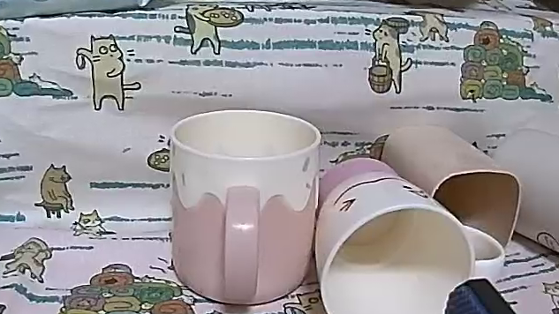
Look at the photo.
In a horizontally flipped copy of this photo, is the pink mug to the right or left of the beige cup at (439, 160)?
A) right
B) left
Answer: A
After spinning the image a half circle, would the beige cup lie right or left of centre?
A) right
B) left
Answer: B
